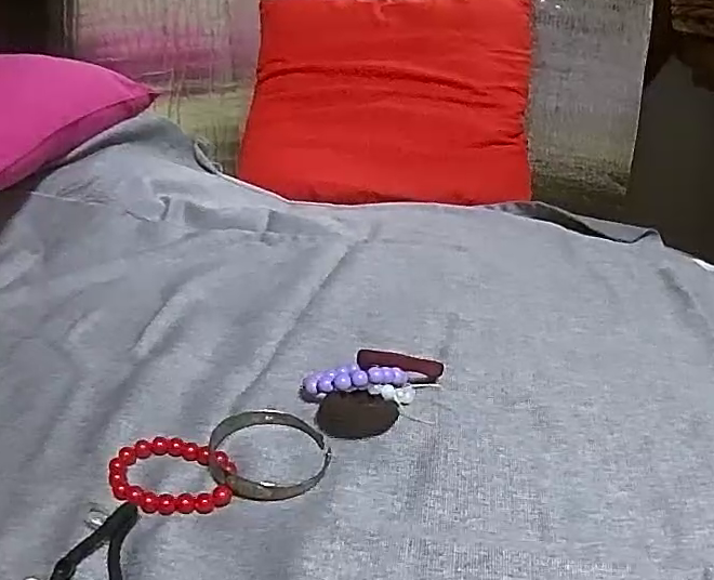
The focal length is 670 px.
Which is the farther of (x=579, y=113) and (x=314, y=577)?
(x=579, y=113)

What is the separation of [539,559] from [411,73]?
774 millimetres

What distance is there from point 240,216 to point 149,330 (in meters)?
0.246

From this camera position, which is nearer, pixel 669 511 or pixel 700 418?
pixel 669 511

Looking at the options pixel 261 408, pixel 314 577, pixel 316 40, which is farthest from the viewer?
pixel 316 40

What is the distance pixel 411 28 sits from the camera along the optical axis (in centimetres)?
93.6

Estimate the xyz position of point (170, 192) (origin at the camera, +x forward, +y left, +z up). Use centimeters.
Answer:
(71.8, 20.6, 11.4)

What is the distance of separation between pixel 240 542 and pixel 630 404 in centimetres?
25.1

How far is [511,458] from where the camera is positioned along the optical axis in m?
0.335

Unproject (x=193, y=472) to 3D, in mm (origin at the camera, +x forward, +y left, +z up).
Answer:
(322, 84, -90)

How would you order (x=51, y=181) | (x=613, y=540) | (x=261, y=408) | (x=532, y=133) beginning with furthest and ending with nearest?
(x=532, y=133) → (x=51, y=181) → (x=261, y=408) → (x=613, y=540)

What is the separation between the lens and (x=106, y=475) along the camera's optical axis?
1.041ft

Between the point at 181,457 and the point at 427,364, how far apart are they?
153 mm

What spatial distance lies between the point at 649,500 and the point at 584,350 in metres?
0.155

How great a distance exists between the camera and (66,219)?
65.5 centimetres

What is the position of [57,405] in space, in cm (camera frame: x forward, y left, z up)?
(38.0, 18.6, -6.4)

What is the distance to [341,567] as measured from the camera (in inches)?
10.40

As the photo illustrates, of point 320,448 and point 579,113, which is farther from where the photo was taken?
point 579,113

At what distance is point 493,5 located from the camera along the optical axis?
934 mm

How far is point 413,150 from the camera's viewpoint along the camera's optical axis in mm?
873

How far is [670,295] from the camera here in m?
0.542

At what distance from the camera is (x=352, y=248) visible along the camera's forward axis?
0.623 meters

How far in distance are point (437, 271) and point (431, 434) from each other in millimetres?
243
